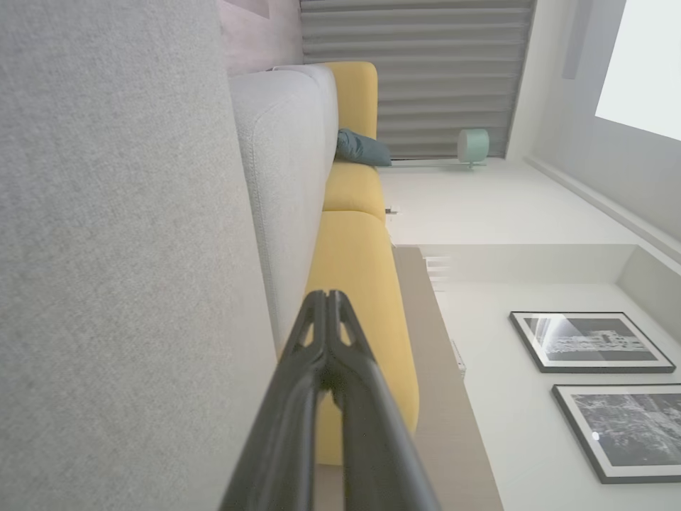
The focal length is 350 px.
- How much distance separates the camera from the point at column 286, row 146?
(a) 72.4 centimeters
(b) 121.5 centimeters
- (a)
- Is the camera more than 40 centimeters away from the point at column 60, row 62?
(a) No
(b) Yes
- (a)
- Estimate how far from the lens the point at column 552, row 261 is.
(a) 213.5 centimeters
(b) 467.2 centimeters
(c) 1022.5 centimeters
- (a)
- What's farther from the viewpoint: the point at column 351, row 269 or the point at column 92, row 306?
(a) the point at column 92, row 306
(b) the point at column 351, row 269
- (b)
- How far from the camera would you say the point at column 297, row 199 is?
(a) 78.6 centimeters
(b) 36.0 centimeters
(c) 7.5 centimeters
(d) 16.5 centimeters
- (a)
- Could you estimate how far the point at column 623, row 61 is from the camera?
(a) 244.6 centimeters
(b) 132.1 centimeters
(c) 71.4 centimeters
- (a)
